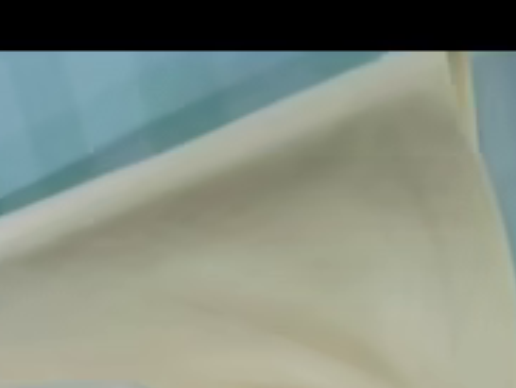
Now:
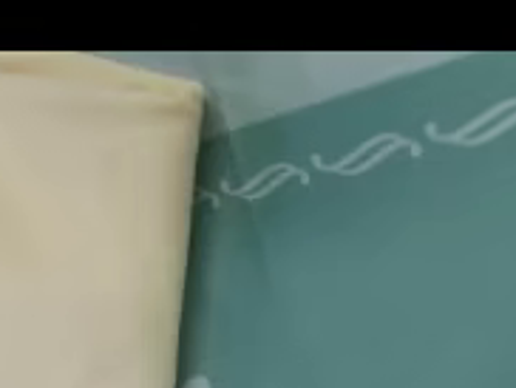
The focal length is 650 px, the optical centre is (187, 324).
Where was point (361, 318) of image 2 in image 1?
out of view
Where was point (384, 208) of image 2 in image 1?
out of view
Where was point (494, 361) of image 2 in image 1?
out of view
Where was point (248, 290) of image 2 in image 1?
out of view
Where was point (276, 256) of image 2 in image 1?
out of view
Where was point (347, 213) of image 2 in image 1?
out of view
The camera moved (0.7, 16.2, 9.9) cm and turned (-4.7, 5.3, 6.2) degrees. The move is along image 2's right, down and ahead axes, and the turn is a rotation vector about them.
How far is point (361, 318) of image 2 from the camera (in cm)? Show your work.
Match in image 1: out of view, so can't triangulate
Estimated depth ≈ 22.0 cm
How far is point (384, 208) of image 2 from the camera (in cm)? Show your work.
Match in image 1: out of view, so can't triangulate
Estimated depth ≈ 20.1 cm
